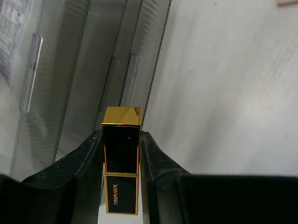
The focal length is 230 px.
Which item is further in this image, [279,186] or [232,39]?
[232,39]

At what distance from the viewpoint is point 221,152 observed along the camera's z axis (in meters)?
0.270

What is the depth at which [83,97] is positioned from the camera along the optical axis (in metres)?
0.301

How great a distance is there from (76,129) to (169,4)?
0.637 feet

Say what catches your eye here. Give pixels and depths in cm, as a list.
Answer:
- black-gold lipstick tube [122,148]: 13.9 cm

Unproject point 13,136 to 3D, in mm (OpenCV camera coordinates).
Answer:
(-133, 25, 216)

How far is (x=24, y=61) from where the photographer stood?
8.56 inches

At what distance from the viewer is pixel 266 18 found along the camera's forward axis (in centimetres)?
24.6

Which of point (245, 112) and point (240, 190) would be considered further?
point (245, 112)

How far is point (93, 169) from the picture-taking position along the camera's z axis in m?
0.101

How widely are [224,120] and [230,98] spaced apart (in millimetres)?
24

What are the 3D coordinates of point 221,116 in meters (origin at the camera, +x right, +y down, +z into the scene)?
(0.082, 0.005, 0.270)

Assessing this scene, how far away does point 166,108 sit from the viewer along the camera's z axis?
0.306 meters

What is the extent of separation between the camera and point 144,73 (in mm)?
234

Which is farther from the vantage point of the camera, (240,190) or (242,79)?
(242,79)

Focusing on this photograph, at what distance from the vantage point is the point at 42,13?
0.205m

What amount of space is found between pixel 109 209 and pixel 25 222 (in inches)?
4.91

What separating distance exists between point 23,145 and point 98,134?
5.32 inches
